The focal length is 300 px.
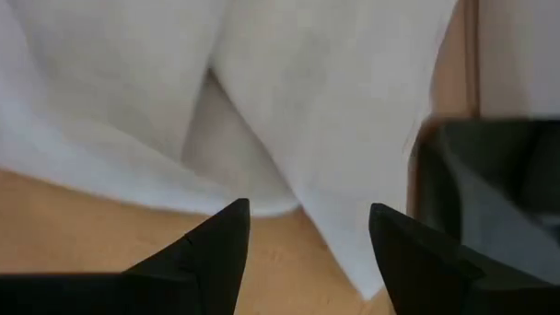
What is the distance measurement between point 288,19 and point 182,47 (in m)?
0.061

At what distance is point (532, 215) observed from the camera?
19.7cm

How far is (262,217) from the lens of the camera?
0.173 m

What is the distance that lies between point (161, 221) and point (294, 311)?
0.307 ft

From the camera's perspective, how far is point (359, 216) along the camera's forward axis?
0.184 m

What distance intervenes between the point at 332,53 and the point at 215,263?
0.148 m

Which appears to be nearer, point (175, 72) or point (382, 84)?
point (175, 72)

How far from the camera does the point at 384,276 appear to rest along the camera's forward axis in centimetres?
9.3

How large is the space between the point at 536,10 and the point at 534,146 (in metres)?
0.106

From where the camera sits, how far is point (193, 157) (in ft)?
0.537

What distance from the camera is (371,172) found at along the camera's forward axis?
18.7 cm

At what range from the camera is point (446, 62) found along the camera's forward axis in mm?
220

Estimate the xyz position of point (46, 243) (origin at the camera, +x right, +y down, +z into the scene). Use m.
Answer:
(-0.117, 0.043, 0.150)

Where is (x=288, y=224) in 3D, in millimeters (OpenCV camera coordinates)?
(5, 40, 178)

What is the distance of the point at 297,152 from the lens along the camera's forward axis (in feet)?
0.562

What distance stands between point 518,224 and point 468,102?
0.310 feet

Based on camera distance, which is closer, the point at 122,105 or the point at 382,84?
the point at 122,105

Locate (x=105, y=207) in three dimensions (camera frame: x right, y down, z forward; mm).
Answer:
(-92, 26, 157)

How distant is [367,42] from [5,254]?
0.225 meters

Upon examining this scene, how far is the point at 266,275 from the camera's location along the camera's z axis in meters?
0.173
